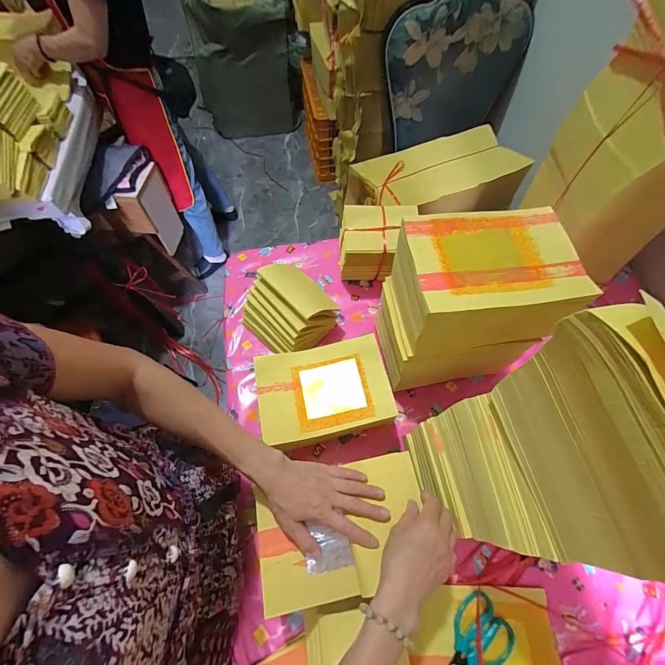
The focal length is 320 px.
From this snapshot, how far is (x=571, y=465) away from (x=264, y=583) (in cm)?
38.2

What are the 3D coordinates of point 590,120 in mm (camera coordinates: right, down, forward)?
(471, -388, 577)

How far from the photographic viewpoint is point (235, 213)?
5.911 feet

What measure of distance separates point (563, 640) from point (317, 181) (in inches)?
77.53

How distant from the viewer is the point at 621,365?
7.62 inches

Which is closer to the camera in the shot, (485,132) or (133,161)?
(485,132)

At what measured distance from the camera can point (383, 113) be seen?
3.532 feet

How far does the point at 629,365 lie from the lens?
189 mm

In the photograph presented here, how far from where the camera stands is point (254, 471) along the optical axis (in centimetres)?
40.6

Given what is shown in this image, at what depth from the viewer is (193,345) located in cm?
149.8

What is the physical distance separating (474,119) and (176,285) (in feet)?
4.734

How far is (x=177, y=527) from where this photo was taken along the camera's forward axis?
11.59 inches

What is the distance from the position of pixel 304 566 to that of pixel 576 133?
2.899 ft

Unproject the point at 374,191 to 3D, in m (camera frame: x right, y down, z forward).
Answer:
(0.121, -0.413, 0.923)

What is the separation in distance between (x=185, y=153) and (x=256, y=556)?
1393 millimetres

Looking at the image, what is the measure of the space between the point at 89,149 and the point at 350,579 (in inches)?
55.75

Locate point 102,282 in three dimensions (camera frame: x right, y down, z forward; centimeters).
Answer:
(-82.6, -18.1, 113.4)

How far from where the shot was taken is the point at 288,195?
1.845 metres

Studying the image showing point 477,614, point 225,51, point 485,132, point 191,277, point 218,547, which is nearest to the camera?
point 218,547

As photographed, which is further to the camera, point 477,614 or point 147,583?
point 477,614

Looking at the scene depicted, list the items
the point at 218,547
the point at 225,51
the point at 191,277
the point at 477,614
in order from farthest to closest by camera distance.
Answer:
the point at 225,51, the point at 191,277, the point at 477,614, the point at 218,547

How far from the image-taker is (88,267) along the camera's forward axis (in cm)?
109.5
